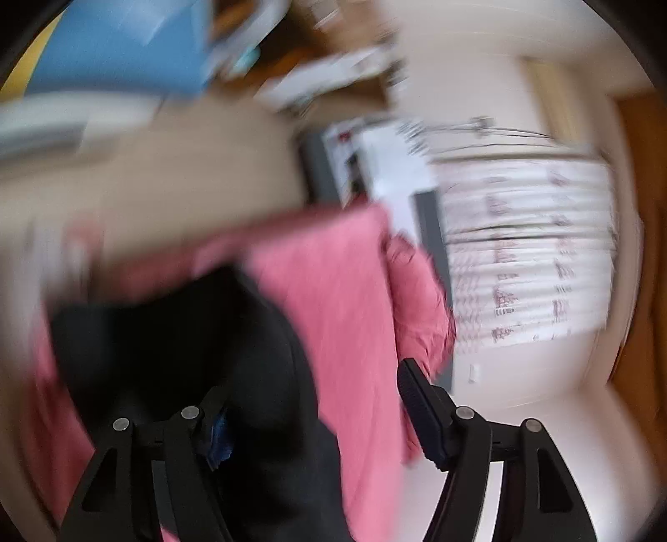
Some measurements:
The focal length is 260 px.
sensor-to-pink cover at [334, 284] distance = 1.7 ft
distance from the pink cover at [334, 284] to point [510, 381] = 8.7 ft
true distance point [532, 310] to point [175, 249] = 8.3 ft
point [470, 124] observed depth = 4.8 ft
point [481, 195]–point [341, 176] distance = 3.5 ft
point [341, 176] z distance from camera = 5.0 ft
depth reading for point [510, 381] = 6.9 ft
